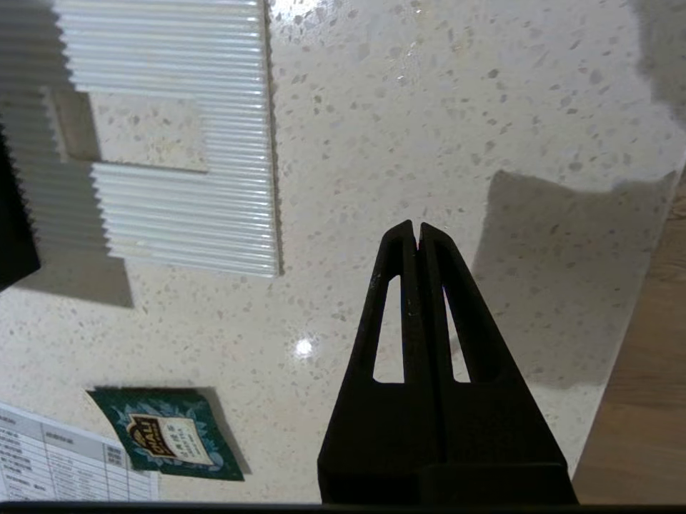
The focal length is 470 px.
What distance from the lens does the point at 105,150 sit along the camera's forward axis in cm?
21.6

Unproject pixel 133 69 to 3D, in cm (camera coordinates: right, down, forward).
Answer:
(-8.3, -7.5, 19.3)

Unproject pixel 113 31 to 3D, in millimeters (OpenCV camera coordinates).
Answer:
(-89, -88, 188)

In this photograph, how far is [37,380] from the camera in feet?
0.99

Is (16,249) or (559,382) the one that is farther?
(16,249)

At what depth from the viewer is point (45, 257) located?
25.4 cm

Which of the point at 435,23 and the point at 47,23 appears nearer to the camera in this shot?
the point at 435,23

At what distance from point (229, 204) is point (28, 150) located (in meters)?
0.10

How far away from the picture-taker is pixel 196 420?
0.891ft

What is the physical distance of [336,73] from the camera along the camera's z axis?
0.17 metres

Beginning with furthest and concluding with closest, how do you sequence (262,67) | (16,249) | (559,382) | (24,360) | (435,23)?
1. (24,360)
2. (16,249)
3. (559,382)
4. (262,67)
5. (435,23)

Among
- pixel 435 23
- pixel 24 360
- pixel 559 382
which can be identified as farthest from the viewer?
pixel 24 360

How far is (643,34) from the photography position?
145mm

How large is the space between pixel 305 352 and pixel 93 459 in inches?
7.57

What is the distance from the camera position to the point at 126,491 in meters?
0.33

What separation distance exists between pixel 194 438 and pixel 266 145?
0.599 ft

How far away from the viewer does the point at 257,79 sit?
0.598 feet

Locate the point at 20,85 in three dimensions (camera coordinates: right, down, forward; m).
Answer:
(-0.137, -0.073, 0.209)

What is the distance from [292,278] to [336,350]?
0.144ft

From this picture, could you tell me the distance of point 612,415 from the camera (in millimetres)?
1134

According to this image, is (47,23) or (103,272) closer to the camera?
(47,23)

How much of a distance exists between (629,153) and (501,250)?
0.06 m

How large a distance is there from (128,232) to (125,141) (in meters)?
0.04
